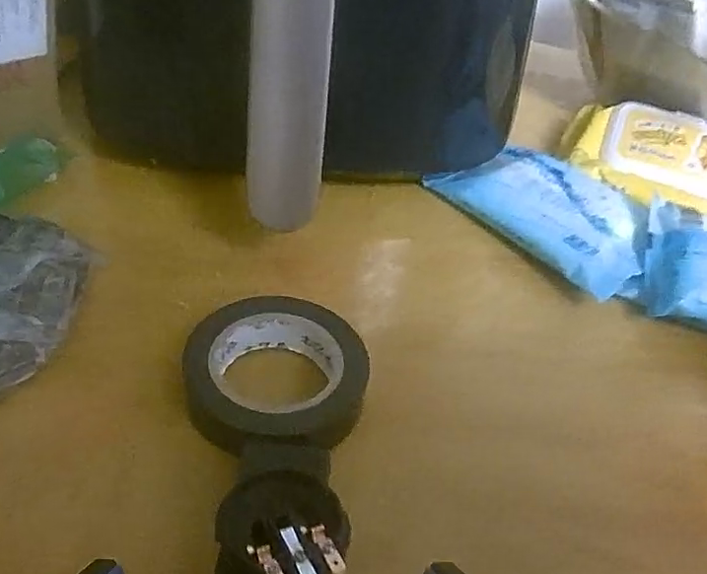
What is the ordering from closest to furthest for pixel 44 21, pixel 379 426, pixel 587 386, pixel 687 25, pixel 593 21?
pixel 379 426 < pixel 587 386 < pixel 44 21 < pixel 687 25 < pixel 593 21

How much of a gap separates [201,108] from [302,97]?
0.313 feet

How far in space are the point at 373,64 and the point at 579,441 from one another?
0.202 meters

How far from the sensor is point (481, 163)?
1.376 ft

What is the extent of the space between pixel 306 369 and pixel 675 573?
0.172 metres

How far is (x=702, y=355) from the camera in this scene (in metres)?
0.343

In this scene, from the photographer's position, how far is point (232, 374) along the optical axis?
0.968 feet

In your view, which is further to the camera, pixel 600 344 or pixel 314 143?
pixel 600 344

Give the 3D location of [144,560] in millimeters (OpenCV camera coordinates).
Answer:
(-70, 92, 229)

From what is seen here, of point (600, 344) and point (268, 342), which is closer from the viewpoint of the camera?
point (268, 342)

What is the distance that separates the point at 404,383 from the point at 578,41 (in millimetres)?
311

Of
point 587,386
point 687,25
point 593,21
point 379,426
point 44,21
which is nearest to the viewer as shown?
point 379,426

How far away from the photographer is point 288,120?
0.296m

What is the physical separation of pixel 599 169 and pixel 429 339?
0.565ft

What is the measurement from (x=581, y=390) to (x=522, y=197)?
0.120 m

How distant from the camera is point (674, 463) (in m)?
0.290

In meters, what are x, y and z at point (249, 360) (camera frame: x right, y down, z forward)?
(-0.043, 0.030, 0.301)

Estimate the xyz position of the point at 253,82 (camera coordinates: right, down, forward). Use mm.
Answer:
(-39, -85, 291)

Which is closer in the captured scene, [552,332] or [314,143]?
[314,143]

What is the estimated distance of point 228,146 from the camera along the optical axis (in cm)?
38.1

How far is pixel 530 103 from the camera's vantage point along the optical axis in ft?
1.688

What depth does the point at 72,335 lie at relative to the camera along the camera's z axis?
301 millimetres

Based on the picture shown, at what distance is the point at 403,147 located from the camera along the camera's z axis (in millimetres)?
391
